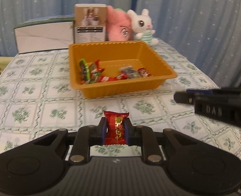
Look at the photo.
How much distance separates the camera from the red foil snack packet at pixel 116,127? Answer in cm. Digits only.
14.1
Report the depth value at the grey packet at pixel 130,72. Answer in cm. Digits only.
38.2
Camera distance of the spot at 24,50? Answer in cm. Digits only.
44.0
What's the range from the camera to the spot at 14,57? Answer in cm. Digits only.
41.8
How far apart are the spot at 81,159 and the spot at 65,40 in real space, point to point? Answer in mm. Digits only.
535
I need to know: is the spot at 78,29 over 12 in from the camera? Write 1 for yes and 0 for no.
1
